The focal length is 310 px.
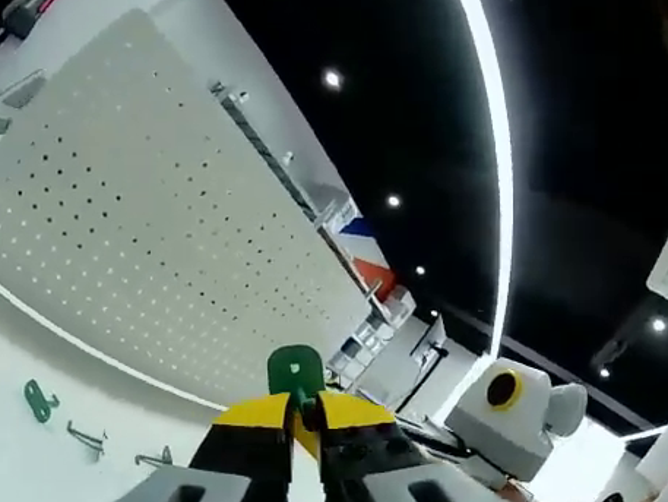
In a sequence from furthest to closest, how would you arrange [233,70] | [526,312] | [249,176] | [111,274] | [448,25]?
[526,312], [233,70], [448,25], [249,176], [111,274]

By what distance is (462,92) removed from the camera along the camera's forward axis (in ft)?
7.052

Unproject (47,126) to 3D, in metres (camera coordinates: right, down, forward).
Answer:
(-0.301, -0.135, 0.202)

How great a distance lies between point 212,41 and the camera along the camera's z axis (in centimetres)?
217.6

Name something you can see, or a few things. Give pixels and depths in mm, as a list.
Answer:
- white perforated mounting plate [138,242]: 325 mm
- green hook [295,369]: 129 mm

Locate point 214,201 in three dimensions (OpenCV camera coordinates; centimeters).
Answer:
(-15.4, -6.5, 37.5)

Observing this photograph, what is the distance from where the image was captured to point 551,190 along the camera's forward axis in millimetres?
2214

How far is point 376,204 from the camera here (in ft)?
13.539

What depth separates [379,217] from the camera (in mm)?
4322

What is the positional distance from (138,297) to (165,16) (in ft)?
9.092

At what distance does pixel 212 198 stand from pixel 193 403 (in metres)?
0.363

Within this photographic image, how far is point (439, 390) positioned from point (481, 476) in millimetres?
6011

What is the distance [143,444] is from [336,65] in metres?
3.085

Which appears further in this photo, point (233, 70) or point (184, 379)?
point (233, 70)

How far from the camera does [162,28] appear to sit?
182.0 cm

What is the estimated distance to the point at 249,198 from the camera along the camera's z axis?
40.7 cm

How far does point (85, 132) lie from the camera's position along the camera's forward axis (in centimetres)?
23.6

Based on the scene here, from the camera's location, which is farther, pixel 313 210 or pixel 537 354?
pixel 537 354
